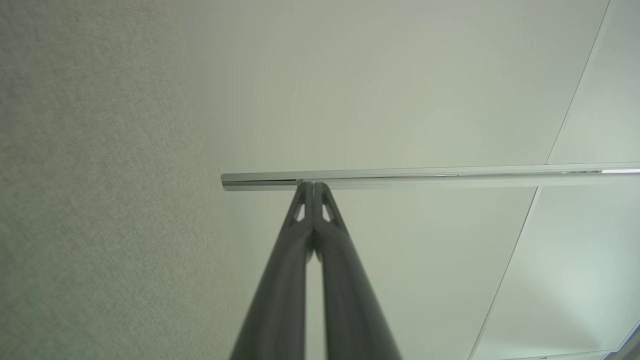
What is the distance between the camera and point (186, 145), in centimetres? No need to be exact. roughly 29 cm
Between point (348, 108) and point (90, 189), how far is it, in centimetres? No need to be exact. roughly 50 cm
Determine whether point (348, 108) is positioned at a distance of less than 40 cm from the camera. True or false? false
